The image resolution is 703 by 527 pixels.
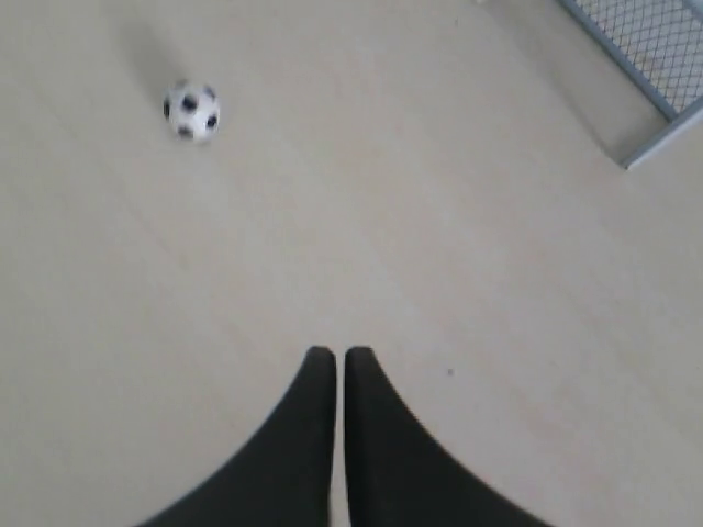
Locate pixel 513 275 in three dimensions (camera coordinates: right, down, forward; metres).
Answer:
(0.121, 0.025, 0.401)

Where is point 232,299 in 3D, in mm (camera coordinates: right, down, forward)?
(-76, 38, 350)

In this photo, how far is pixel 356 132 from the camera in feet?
1.41

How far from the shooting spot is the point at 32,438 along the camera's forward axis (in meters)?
0.29

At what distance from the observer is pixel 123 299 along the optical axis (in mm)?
336

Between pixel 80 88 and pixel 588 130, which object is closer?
pixel 80 88

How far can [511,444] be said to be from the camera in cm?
34.4

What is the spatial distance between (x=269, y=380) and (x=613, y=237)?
0.962ft

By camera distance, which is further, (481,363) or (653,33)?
(653,33)

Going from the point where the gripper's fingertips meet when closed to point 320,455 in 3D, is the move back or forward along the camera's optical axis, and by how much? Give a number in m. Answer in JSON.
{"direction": "back", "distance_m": 0.045}

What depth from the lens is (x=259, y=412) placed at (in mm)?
323

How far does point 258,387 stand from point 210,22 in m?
0.30

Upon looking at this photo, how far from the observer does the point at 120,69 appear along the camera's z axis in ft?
1.34

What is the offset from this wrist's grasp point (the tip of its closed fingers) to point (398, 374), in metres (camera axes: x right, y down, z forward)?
(0.032, 0.055, 0.229)

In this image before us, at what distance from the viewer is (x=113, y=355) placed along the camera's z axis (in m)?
0.32

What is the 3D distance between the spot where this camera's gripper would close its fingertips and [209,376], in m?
0.23

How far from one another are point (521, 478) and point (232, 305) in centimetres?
20.9

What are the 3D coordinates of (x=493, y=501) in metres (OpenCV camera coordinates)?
(0.017, 0.031, 0.065)

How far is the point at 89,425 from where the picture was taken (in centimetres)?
30.2

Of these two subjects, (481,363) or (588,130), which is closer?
(481,363)

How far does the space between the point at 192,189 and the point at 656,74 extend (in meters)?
0.43

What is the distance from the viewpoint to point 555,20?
0.54 m

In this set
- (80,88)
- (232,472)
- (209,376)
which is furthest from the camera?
(80,88)

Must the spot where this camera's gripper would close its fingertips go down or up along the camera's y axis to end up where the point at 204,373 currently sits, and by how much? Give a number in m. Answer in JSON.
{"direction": "down", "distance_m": 0.048}

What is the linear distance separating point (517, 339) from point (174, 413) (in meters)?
0.23

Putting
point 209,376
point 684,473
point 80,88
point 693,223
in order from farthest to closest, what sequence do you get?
point 693,223 > point 80,88 > point 684,473 > point 209,376

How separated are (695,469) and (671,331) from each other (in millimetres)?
97
